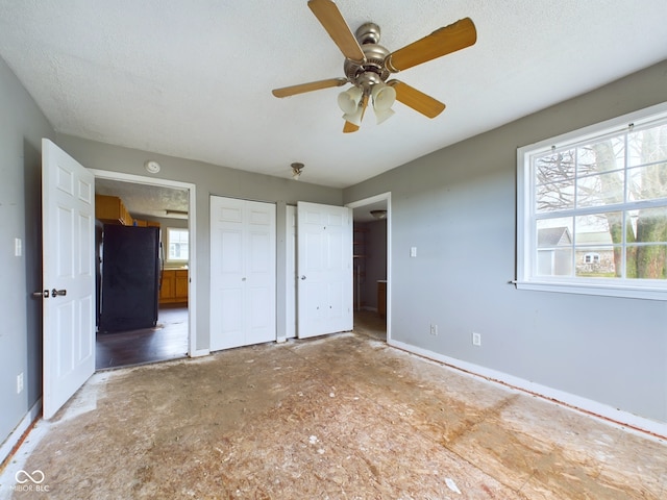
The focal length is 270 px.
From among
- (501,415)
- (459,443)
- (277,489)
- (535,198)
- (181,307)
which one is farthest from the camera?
(181,307)

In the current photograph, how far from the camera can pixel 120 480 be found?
4.54ft

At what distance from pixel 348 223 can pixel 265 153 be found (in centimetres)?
179

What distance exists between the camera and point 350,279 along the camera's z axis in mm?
4383

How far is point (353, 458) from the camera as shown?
5.01 ft

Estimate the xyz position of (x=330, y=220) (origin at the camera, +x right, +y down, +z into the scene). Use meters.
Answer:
(-0.04, -0.46, 4.19)

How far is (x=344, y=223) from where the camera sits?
4340mm

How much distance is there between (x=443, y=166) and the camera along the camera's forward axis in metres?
2.99

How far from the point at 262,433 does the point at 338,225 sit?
3.01 m

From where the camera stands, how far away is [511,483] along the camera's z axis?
136 cm

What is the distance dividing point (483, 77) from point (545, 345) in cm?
209

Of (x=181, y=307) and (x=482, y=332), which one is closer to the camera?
(x=482, y=332)

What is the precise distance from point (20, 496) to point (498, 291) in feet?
10.9

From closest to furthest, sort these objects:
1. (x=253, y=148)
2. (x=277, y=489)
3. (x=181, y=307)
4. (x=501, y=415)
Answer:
1. (x=277, y=489)
2. (x=501, y=415)
3. (x=253, y=148)
4. (x=181, y=307)

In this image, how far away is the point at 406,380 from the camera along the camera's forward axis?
2.52 meters

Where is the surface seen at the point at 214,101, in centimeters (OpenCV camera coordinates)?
(-91, -113, 208)

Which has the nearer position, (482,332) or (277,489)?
(277,489)

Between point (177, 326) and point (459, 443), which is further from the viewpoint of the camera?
point (177, 326)

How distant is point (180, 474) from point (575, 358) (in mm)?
2719

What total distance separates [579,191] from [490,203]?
0.63 metres

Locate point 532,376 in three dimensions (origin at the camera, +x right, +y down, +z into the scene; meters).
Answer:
(1.66, 1.06, 2.28)

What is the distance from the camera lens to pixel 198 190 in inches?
129

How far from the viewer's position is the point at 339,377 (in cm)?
259
